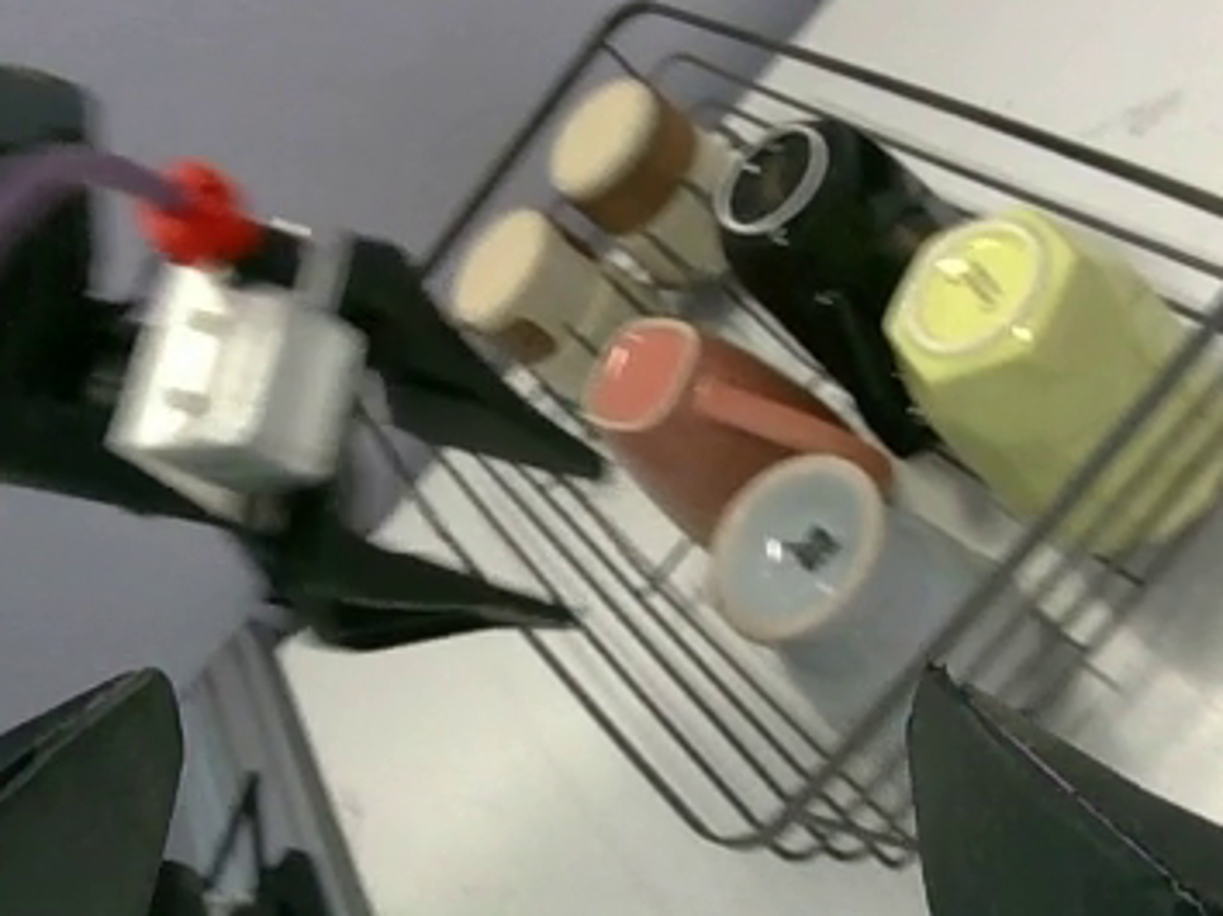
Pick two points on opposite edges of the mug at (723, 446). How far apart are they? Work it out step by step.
Real size ≈ 7.1 cm
Endpoints: (667, 515), (783, 373)
Size in pixels = √((783 - 667)² + (515 - 373)²) = 183 px
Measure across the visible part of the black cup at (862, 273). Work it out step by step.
Real size ≈ 7.8 cm
Endpoints: (793, 337), (944, 200)
Size in pixels = √((944 - 793)² + (337 - 200)²) = 204 px
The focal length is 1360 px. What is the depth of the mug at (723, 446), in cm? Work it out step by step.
Depth = focal length × real size / size in pixels = 1360 × 7.1 / 183 = 52.8 cm
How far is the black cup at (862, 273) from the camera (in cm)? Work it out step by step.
Depth = focal length × real size / size in pixels = 1360 × 7.8 / 204 = 52.0 cm
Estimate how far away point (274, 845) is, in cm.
76.9
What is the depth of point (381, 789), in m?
0.739
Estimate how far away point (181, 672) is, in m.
0.901
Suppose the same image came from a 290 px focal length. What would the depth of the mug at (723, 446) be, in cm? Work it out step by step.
Depth = focal length × real size / size in pixels = 290 × 7.1 / 183 = 11.3 cm
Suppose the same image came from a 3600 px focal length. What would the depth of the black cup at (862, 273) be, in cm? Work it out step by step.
Depth = focal length × real size / size in pixels = 3600 × 7.8 / 204 = 137.6 cm
